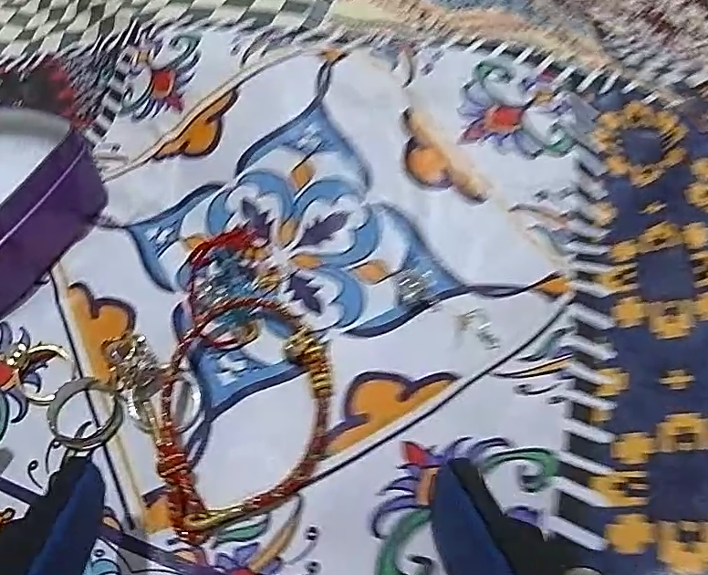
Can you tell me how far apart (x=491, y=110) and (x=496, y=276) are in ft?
0.222

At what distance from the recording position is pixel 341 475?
14.0cm

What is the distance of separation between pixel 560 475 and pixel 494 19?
8.90 inches

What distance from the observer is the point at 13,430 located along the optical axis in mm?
141

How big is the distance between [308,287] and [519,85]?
0.385ft

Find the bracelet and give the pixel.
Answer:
[254,400]

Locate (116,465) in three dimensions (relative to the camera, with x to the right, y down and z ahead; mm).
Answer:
(-63, 48, 137)

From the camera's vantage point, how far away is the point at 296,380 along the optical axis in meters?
0.158

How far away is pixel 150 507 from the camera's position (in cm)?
13.1

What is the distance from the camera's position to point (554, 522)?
10.3cm

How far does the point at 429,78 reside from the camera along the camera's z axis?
8.08 inches

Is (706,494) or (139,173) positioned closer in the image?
(706,494)

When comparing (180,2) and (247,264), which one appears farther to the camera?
(180,2)

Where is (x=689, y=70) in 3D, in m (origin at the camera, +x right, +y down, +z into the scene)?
(0.208, -0.132, 0.281)

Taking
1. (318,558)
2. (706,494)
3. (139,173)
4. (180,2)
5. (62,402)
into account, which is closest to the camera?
(706,494)

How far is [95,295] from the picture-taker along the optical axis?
0.566ft

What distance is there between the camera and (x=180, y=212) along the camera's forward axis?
19.8 cm

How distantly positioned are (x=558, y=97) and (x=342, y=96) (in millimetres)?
86
